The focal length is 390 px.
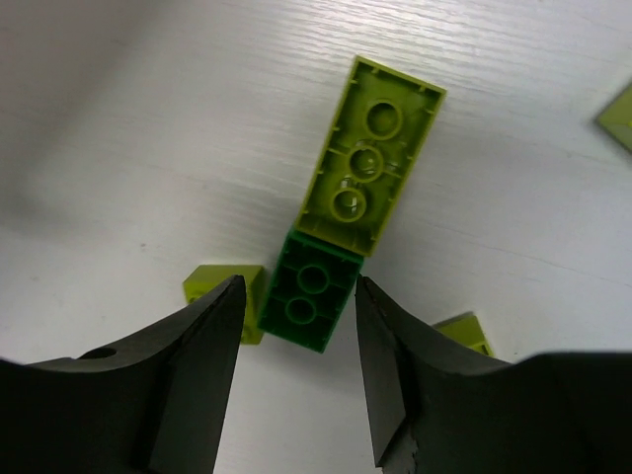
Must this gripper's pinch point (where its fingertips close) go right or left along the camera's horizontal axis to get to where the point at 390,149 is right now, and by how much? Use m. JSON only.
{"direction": "right", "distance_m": 0.032}

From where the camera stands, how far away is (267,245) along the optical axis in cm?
17.7

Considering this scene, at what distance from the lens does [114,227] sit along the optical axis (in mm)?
185

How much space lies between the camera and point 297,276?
0.155 m

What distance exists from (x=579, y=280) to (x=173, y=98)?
18.6 centimetres

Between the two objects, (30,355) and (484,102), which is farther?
(30,355)

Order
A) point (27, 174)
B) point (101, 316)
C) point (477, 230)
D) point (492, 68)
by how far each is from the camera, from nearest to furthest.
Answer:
point (492, 68) → point (477, 230) → point (27, 174) → point (101, 316)

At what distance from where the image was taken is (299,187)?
164mm

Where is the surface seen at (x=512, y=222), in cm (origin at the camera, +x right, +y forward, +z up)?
(8.0, 15.7, 0.8)

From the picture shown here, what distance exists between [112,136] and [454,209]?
150 mm

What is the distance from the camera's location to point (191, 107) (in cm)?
15.9

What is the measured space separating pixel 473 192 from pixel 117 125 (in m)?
0.153

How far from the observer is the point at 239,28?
0.145 m

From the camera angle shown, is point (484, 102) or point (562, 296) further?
point (562, 296)

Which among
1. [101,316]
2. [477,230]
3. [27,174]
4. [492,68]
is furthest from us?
[101,316]

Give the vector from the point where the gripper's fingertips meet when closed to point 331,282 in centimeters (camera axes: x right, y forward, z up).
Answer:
(1.2, 0.5, 0.1)

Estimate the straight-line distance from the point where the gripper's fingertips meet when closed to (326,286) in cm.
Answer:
1.2

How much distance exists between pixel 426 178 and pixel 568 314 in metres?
0.089

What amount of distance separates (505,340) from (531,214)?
60 millimetres

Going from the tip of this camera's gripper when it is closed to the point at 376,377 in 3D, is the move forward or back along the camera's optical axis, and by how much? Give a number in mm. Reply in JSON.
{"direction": "back", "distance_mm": 46}

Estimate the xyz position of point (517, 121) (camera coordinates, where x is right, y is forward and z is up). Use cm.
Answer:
(7.5, 14.3, 4.5)

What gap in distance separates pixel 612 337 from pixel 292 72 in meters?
0.177

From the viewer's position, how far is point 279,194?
0.547ft

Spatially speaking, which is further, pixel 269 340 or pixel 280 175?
pixel 269 340

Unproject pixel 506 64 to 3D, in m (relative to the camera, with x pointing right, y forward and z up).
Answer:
(0.068, 0.137, 0.064)

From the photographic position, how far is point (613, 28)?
0.421ft

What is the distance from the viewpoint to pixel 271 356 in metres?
0.200
